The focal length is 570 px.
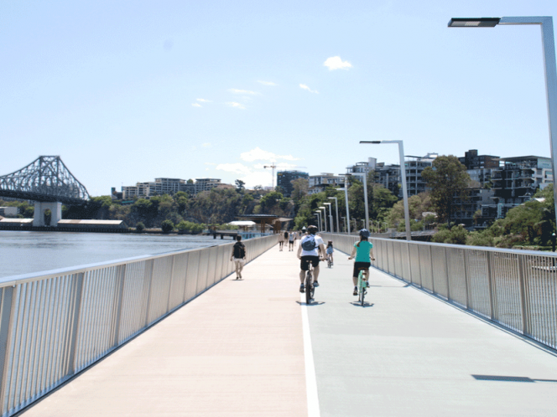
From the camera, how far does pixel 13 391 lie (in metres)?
4.81

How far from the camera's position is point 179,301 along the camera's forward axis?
11.8m

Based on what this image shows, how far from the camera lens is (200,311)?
438 inches

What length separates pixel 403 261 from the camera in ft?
60.2

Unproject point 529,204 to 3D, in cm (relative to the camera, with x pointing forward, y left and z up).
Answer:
(7908, -3539, 52)

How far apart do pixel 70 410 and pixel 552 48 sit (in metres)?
8.62

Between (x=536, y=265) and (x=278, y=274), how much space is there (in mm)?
13736

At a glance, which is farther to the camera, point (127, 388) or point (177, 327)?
point (177, 327)

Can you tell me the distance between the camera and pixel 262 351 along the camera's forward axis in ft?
24.0

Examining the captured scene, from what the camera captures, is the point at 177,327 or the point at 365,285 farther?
the point at 365,285

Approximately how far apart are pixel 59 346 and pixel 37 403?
714 mm

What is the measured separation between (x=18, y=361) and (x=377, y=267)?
66.4 ft

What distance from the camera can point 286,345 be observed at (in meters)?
7.68

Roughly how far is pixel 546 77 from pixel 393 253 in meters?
12.3

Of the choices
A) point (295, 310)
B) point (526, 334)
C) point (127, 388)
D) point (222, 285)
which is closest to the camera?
point (127, 388)

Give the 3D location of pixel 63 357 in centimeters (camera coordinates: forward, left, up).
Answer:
(580, 219, -152)

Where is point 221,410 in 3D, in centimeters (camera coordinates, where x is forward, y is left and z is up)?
(490, 50, -175)

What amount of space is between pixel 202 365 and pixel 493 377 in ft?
10.7

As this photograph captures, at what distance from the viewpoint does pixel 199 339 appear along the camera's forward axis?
817 centimetres

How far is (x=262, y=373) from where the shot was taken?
620cm

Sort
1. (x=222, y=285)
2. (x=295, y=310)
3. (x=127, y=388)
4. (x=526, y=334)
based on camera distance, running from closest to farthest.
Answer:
(x=127, y=388), (x=526, y=334), (x=295, y=310), (x=222, y=285)

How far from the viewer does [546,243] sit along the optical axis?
72520 millimetres

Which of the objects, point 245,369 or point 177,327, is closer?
point 245,369
